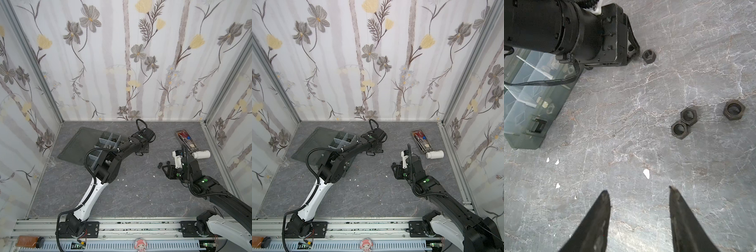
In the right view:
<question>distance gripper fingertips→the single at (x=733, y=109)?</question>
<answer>163 millimeters</answer>
